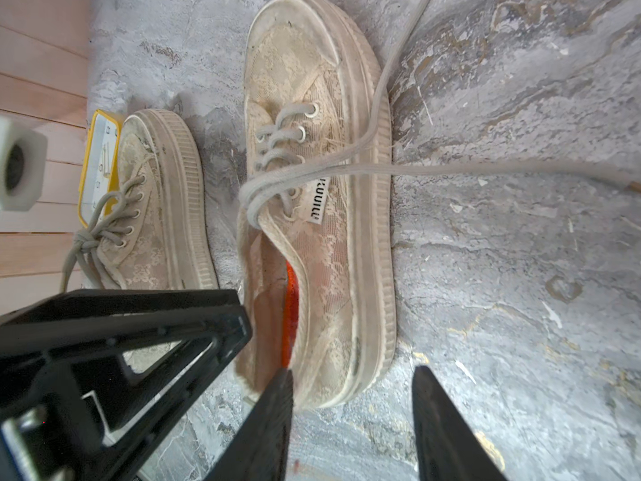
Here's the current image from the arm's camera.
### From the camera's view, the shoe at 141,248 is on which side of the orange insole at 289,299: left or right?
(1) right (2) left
2

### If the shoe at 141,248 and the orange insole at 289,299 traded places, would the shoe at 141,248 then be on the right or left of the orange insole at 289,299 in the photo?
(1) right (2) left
1

